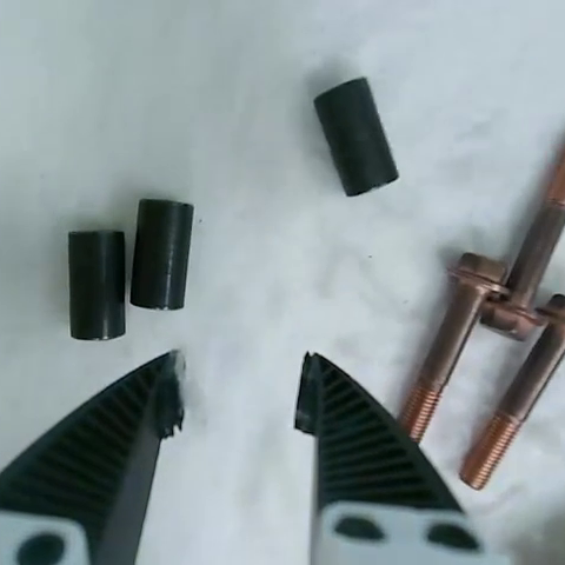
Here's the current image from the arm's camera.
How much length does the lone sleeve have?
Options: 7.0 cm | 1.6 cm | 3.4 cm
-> 3.4 cm
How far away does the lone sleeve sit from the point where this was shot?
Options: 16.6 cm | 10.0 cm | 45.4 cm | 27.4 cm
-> 16.6 cm
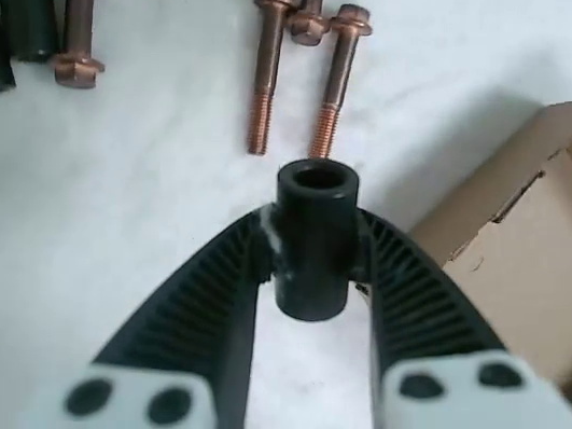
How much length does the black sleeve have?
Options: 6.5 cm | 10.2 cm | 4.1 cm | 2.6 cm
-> 4.1 cm
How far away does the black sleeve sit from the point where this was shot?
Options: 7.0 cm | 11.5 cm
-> 11.5 cm
